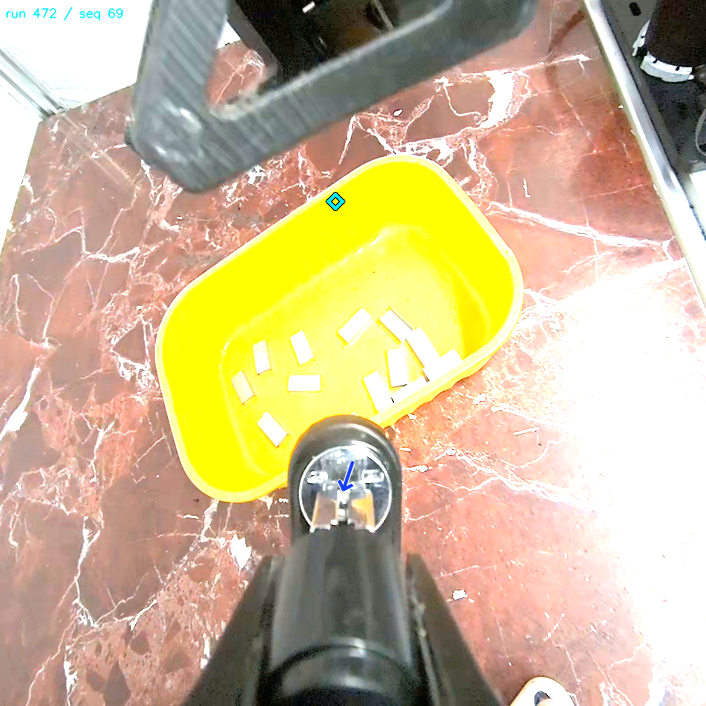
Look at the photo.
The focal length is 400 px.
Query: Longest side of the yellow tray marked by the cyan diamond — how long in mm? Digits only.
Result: 244
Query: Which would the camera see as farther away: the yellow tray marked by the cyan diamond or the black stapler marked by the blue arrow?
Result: yellow tray
